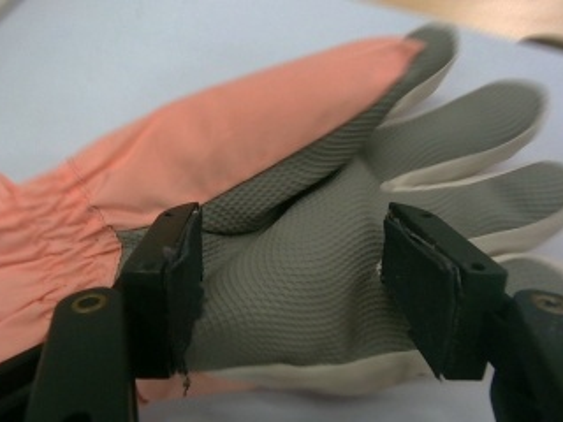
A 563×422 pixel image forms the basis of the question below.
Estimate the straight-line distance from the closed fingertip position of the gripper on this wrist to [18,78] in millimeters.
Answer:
163

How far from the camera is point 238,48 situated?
0.186 metres

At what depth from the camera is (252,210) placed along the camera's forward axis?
0.104 meters

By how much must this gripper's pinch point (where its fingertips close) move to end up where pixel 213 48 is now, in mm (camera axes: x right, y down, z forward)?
(-36, -87, 74)

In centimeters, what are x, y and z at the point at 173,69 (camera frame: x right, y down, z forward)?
(-5.2, -6.8, 18.0)

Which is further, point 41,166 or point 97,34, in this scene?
point 97,34

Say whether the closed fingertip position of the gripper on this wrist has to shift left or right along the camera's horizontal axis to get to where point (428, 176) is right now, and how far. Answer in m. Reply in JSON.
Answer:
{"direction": "right", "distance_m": 0.045}

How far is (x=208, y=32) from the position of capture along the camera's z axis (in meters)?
0.191

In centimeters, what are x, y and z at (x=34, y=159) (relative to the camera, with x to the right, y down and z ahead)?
(-10.7, -2.3, 16.0)

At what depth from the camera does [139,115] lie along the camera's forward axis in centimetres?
16.9

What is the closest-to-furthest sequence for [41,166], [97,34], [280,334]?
[280,334] < [41,166] < [97,34]

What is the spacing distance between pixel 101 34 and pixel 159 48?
0.110ft

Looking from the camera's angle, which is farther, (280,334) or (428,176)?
(428,176)

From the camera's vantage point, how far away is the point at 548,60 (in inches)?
7.10

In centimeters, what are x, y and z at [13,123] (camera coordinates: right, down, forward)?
(-12.3, -4.0, 16.7)

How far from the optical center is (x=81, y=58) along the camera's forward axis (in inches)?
7.23

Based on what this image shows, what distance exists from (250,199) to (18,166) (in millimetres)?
120

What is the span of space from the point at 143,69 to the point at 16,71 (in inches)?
2.51

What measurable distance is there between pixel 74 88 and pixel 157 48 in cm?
4.4

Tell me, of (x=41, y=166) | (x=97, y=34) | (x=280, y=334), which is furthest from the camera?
(x=97, y=34)

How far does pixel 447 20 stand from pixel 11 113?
21.6cm

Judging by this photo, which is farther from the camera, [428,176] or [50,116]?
[50,116]

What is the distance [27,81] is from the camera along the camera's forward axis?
0.178m

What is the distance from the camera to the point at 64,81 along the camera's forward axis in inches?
6.98

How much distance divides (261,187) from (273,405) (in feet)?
0.203

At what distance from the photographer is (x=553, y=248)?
0.143 m

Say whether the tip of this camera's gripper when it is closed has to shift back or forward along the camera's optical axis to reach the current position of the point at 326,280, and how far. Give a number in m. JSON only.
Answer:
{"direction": "back", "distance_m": 0.023}
